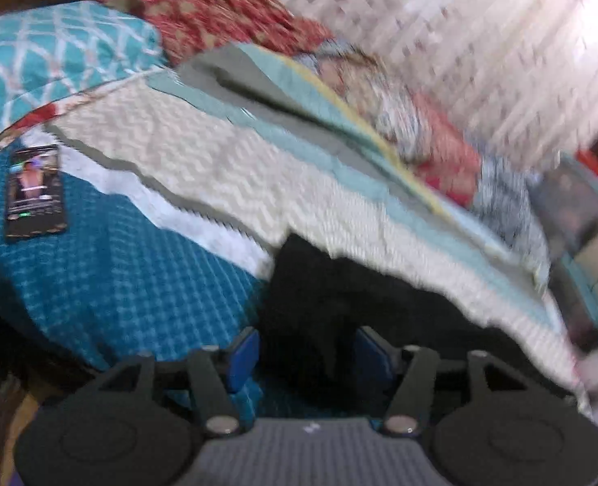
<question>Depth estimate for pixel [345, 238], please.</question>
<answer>About 44.9 centimeters.</answer>
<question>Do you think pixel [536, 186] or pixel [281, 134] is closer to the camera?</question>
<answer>Pixel [281, 134].</answer>
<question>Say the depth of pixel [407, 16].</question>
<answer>Pixel [407, 16] sits about 103.1 centimeters away.</answer>
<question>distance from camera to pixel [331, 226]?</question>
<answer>I'd say 45.3 centimeters.</answer>
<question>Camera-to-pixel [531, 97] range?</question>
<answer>Its depth is about 110.7 centimeters.</answer>
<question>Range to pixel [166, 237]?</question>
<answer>It's roughly 28.5 centimeters from the lens.</answer>
